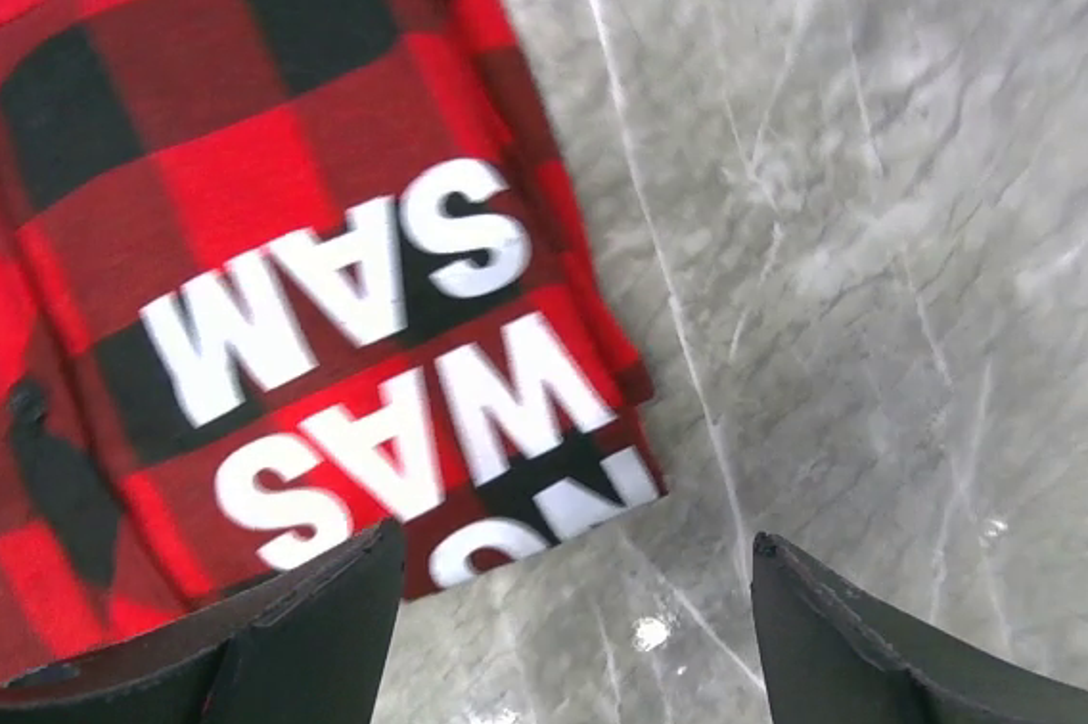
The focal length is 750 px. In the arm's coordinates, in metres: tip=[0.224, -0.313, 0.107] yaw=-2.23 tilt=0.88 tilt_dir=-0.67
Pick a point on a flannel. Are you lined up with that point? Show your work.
Flannel: pixel (297, 299)
Where the gripper would land if lowered straight down: (581, 518)
Offset right in the image ≈ -0.076 m
Offset up in the image ≈ 0.059 m
Image right, in the arm's axes = (cos(yaw), sin(yaw)) = (cos(-2.23), sin(-2.23)) = (-0.612, -0.790)
Image up, in the arm's axes = (-sin(yaw), cos(yaw)) = (0.790, -0.612)
Move = offset right × image right + offset up × image up = -0.076 × (-0.612, -0.790) + 0.059 × (0.790, -0.612) = (0.093, 0.024) m
Target = tip + move = (0.224, -0.313) + (0.093, 0.024) = (0.317, -0.289) m
Distance to move = √(0.093² + 0.024²) = 0.096 m
Lined up (within 0.02 m)? 0.096 ≥ 0.02, so no
